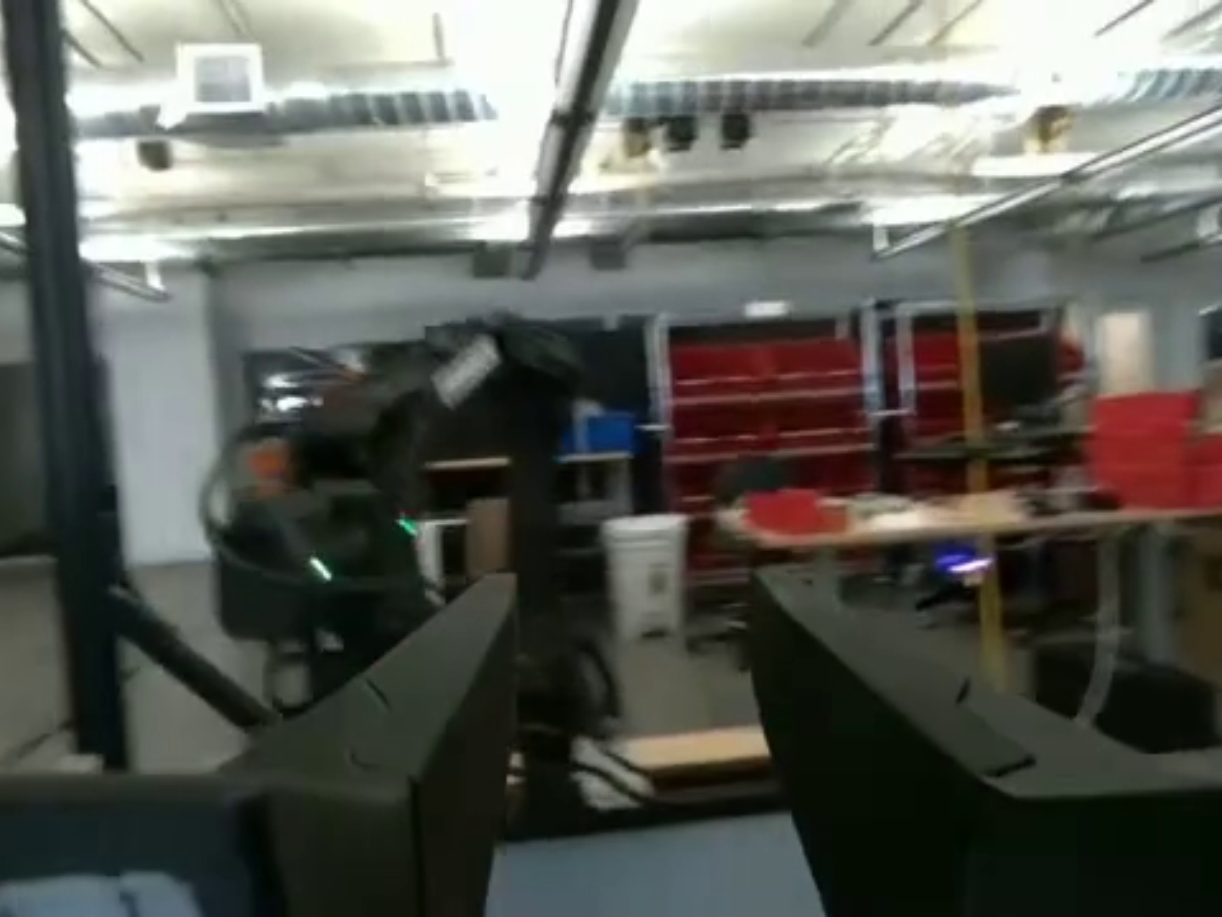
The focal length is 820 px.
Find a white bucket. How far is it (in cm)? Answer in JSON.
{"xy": [640, 536], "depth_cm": 413.7}
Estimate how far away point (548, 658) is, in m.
0.672
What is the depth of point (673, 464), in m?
4.445
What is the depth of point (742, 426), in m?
4.497
